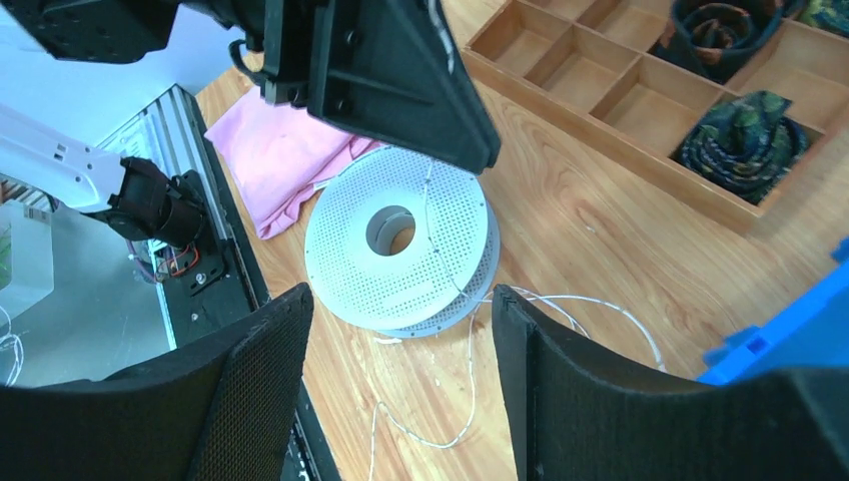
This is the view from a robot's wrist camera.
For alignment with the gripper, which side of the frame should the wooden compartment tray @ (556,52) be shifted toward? Left.
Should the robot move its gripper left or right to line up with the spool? Left.
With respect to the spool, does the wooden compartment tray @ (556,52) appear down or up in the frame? Up.
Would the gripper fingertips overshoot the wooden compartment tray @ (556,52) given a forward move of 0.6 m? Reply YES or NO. YES.
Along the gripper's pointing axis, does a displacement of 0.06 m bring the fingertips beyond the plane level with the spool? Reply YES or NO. NO.
